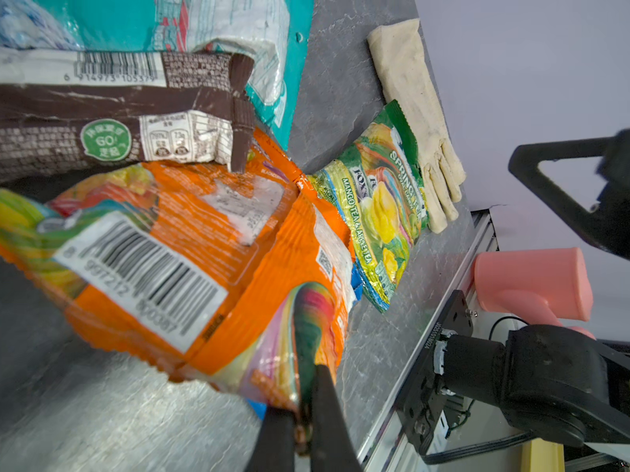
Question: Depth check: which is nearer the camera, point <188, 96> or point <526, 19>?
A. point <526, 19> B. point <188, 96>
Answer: B

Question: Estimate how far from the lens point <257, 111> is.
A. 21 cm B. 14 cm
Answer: B

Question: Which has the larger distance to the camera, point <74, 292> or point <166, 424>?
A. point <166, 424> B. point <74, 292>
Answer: A

